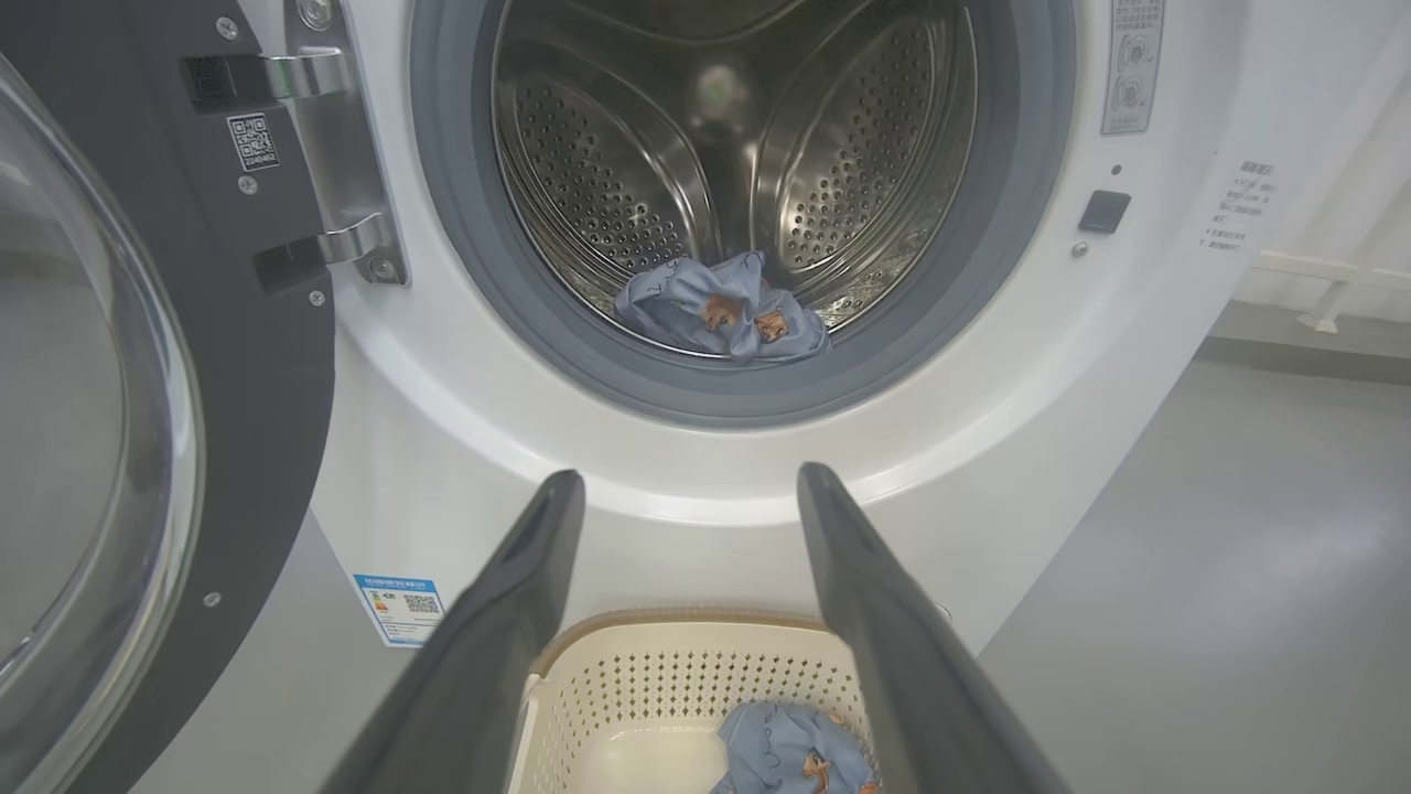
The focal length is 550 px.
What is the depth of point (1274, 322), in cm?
126.3
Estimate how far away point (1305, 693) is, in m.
0.54
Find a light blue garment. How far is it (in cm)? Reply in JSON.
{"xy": [664, 304], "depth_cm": 39.2}
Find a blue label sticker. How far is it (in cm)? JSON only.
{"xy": [404, 599], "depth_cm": 43.8}
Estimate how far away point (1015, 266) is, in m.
0.31
